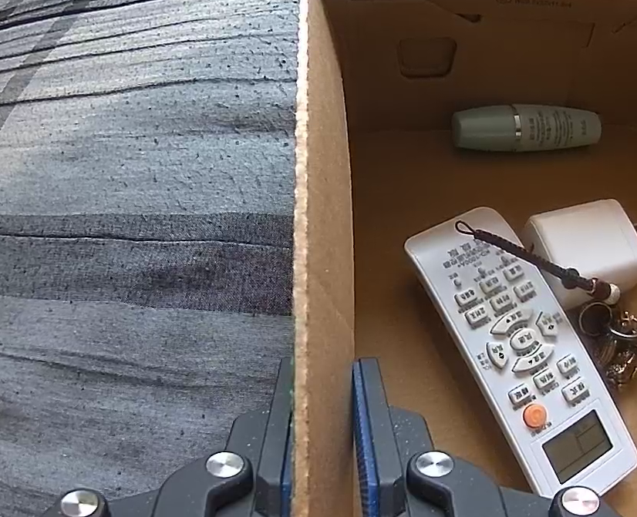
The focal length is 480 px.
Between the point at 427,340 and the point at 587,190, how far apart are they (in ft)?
0.409

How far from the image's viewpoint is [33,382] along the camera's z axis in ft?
0.636

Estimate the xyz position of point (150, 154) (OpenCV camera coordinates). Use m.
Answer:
(-0.098, -0.061, 0.262)

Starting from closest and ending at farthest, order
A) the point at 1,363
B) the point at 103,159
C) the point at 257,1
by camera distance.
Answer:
the point at 1,363
the point at 103,159
the point at 257,1

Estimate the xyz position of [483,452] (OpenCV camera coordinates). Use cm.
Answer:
(6.5, 7.7, 16.9)

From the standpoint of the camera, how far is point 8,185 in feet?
0.856

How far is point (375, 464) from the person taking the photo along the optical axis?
82 mm

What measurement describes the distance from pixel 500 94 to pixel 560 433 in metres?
0.174

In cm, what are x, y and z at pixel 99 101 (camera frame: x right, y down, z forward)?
(-15.2, -10.9, 29.4)

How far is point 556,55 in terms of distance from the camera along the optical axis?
8.25 inches

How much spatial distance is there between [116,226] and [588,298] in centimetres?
23.2

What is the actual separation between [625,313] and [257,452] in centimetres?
17.2

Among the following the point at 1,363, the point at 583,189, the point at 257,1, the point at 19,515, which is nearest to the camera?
the point at 19,515

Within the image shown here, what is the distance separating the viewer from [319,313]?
3.86 inches

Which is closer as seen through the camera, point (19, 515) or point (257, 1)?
point (19, 515)

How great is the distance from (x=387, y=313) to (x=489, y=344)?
0.048 meters

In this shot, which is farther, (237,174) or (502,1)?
(237,174)

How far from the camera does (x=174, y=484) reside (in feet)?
0.241

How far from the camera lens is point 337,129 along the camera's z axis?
15.3cm

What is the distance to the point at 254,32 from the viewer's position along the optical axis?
0.312 metres

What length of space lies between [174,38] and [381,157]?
0.648ft

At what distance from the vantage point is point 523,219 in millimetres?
219

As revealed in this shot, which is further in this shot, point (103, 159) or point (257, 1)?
point (257, 1)
